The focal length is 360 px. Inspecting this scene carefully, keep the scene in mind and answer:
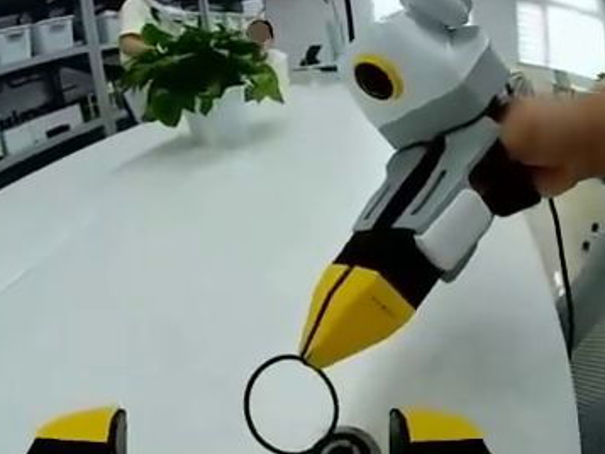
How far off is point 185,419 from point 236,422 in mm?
33

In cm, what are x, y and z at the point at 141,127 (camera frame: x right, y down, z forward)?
(-57.9, -37.1, 118.2)

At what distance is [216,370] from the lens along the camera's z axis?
22.9cm

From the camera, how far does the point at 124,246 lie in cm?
39.6

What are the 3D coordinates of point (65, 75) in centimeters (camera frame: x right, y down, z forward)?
(-181.5, -123.6, 218.1)

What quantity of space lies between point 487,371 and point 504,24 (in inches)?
242.33

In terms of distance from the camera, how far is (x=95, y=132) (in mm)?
2412

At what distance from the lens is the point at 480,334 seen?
241 millimetres

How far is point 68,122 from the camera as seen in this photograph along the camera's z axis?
2.066m

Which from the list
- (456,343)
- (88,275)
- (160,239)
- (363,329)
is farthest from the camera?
(160,239)

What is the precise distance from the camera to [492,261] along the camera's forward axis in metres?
0.323

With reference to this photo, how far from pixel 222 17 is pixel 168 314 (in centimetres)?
395.7

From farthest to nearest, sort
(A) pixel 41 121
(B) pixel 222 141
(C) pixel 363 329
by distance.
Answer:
(A) pixel 41 121
(B) pixel 222 141
(C) pixel 363 329

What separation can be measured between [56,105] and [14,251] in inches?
98.56

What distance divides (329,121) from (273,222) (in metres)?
0.589

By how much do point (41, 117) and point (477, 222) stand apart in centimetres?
261.8

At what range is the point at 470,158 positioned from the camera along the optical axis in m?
0.138

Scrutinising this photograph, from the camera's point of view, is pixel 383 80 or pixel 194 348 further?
pixel 194 348

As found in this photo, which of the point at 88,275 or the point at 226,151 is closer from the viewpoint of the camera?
the point at 88,275

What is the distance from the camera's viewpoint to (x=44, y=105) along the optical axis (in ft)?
7.043

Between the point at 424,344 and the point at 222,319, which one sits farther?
the point at 222,319

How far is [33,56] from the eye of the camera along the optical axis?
1.593m

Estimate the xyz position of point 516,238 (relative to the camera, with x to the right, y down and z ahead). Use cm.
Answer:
(24.7, 0.9, 36.1)
